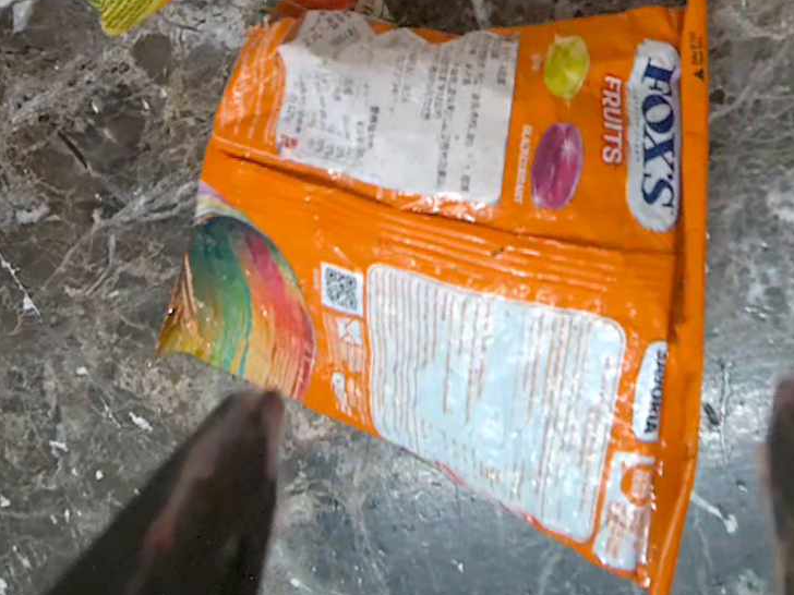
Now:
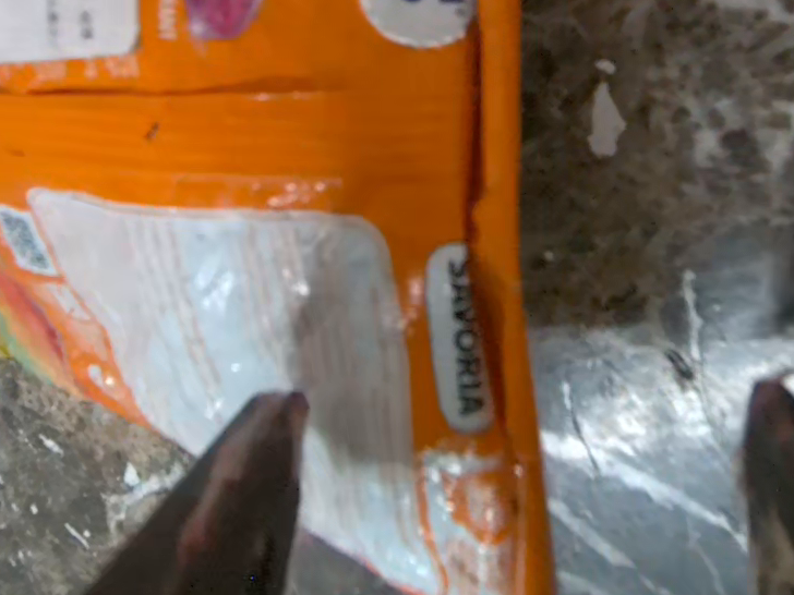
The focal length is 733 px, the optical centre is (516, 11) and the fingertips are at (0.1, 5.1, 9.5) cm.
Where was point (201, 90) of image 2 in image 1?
[533, 235]
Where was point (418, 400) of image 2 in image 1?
[619, 422]
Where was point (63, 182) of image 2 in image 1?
[408, 265]
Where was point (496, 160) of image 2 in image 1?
[691, 302]
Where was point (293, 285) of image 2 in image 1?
[557, 350]
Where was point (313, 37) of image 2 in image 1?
[600, 217]
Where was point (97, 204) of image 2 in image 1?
[431, 282]
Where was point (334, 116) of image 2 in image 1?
[607, 262]
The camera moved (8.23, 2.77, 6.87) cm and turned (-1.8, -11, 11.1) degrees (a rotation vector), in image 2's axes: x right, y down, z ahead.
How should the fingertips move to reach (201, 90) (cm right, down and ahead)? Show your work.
Same point in image 1: (533, 235)
Lens distortion: small
Without the rotation = (533, 235) rotated by (1.8, 11, -11.1) degrees = (717, 195)
Parallax in x = 717 - 201 = 516 px
Pixels from centre = 717 - 516 = 201 px
Depth = (focal length · move right - pixels from centre · move ahead) / parallax = (733 · 8.23 - 201 · 6.87) / 516 = (6032.59 - 1380.87) / 516 = 4651.72 / 516 = 9.0 cm
Right of the camera = (x - centre x) · depth / focal length = (201 - 516) · 9.0 / 733 = -3.9 cm
Down from the camera = (y - centre y) · depth / focal length = (90 - 11) · 9.0 / 733 = 1.0 cm
Offset = (right, down, depth) - fingertips = (-3.9, 1.0, 9.0) - (0.1, 5.1, 9.5) = (-4.0, -4.1, -0.5) cm
Would the fingertips close on that exact spot? no
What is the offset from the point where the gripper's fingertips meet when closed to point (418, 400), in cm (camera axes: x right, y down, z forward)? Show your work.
Same point in image 1: (619, 422)
Lens distortion: small
Without the rotation = (619, 422) rotated by (1.8, 11, -11.1) degrees = (845, 372)
Parallax in x = 845 - 418 = 427 px
Pixels from centre = 845 - 516 = 329 px
Depth = (focal length · move right - pixels from centre · move ahead) / parallax = (733 · 8.23 - 329 · 6.87) / 427 = (6032.59 - 2260.23) / 427 = 3772.36 / 427 = 8.8 cm
Right of the camera ≈ -1.2 cm
Down from the camera ≈ 4.4 cm
Offset = (right, down, depth) - fingertips = (-1.2, 4.4, 8.8) - (0.1, 5.1, 9.5) = (-1.3, -0.7, -0.7) cm
Would the fingertips close on that exact spot? yes
